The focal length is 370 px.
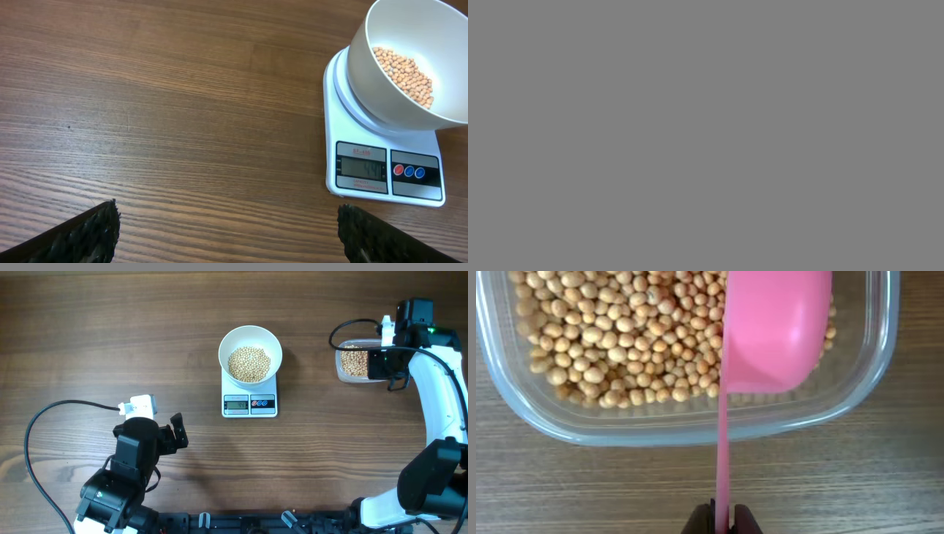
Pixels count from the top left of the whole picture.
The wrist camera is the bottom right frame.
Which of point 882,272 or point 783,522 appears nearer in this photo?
point 882,272

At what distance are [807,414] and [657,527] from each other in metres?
0.14

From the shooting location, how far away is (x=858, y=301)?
160 mm

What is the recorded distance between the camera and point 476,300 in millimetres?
133

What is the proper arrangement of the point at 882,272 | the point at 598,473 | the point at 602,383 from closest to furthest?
the point at 882,272 → the point at 602,383 → the point at 598,473

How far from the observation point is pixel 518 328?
0.469ft

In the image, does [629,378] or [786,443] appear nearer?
[629,378]

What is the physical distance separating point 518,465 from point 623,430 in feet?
0.37

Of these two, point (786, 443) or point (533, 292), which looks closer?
point (533, 292)

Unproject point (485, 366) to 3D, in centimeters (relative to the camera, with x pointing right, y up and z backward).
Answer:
(-12.4, 2.0, -20.9)

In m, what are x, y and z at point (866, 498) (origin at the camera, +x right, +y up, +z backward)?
(0.104, -0.064, -0.247)

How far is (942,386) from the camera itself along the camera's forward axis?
0.759 feet

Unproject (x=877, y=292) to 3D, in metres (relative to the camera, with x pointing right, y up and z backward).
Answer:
(0.068, 0.045, -0.146)

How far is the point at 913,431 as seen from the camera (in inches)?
9.35

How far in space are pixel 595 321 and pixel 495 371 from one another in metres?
0.04

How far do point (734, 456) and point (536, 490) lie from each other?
0.12 metres

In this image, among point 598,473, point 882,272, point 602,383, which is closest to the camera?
point 882,272

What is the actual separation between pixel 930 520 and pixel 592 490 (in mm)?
227

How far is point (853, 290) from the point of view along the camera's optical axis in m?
0.16

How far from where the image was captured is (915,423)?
0.24 metres

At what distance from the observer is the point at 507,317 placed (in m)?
0.14

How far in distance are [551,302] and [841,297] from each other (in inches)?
5.00

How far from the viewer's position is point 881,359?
0.488 feet
